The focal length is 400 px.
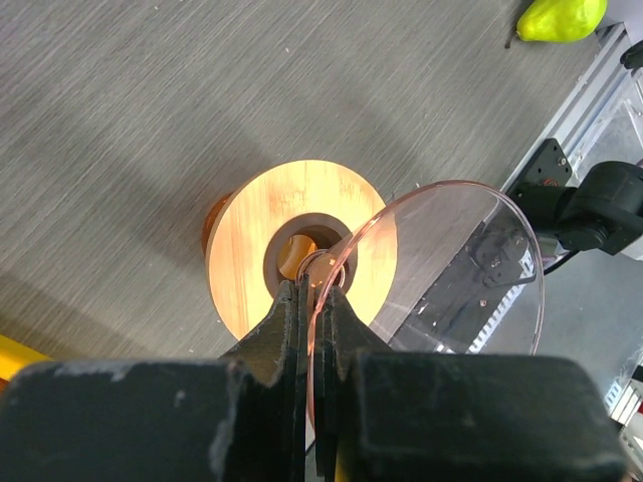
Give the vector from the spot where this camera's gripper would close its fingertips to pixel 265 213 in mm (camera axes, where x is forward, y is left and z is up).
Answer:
(64, 27, 34)

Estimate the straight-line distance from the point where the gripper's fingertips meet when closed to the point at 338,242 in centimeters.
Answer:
8.7

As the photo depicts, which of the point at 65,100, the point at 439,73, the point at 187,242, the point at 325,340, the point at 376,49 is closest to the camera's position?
the point at 325,340

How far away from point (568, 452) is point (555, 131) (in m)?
0.595

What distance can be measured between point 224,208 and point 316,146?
0.616 ft

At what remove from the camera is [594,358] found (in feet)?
2.118

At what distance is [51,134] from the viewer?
0.280 m

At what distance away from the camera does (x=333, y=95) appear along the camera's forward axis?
14.70 inches

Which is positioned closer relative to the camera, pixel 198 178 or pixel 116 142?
pixel 116 142

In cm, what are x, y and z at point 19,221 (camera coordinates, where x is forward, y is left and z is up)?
(27.9, 21.7, 1.5)

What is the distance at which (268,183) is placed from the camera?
8.33 inches

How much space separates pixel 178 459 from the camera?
0.095 ft

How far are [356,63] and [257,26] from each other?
100mm

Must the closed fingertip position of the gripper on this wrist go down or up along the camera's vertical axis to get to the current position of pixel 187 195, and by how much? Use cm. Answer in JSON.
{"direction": "up", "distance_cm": 5.8}

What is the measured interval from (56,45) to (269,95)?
15.8 centimetres

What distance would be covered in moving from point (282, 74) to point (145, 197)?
0.159m

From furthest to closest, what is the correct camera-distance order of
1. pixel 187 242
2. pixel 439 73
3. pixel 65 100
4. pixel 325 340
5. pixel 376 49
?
pixel 439 73 → pixel 376 49 → pixel 187 242 → pixel 65 100 → pixel 325 340

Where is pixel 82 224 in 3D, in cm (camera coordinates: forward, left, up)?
(29.7, 18.2, 1.4)

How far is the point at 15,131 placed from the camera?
10.68 inches

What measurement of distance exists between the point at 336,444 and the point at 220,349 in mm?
320

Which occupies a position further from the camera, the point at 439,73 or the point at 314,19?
the point at 439,73

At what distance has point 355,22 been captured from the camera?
37.2cm

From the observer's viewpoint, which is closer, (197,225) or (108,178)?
(108,178)

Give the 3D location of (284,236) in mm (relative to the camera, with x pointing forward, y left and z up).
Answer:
(220, 21, 4)

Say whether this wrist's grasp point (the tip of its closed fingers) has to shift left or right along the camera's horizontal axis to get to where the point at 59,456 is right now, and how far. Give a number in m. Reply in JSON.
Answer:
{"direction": "left", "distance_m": 0.016}

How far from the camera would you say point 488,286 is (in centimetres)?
18.5

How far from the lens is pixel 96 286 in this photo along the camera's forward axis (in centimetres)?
30.7
